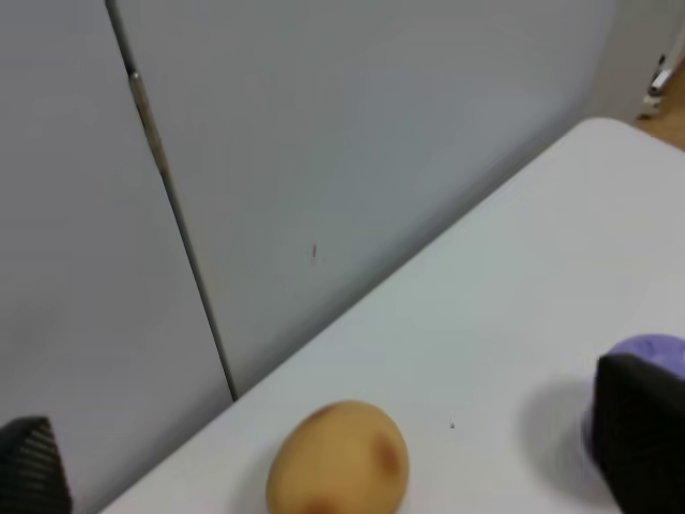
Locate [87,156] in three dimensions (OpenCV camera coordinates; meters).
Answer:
(-0.119, -0.045, 0.306)

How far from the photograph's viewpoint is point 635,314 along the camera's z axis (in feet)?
1.672

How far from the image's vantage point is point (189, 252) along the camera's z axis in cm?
40.1

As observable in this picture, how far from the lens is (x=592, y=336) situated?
49.3 cm

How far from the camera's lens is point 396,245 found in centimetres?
57.6

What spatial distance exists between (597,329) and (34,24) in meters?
0.423

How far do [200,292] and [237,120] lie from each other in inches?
4.90

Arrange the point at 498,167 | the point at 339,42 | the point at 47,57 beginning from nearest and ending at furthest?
the point at 47,57
the point at 339,42
the point at 498,167

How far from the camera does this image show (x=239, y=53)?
0.338 metres

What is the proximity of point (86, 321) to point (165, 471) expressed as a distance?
12.4cm

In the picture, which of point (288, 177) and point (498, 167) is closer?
point (288, 177)

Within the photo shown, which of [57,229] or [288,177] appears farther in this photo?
[288,177]

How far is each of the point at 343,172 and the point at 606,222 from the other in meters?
0.252

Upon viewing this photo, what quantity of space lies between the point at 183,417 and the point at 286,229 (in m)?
0.159

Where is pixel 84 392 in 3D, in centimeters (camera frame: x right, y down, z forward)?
(-15.2, 8.2, 38.8)

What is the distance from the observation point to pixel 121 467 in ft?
1.470

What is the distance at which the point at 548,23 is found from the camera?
1.838 ft

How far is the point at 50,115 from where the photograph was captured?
0.923ft

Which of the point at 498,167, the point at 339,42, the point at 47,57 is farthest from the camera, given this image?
the point at 498,167

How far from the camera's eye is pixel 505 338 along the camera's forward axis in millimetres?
489

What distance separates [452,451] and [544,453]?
60mm

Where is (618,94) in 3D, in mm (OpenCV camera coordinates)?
(319, -183, 759)
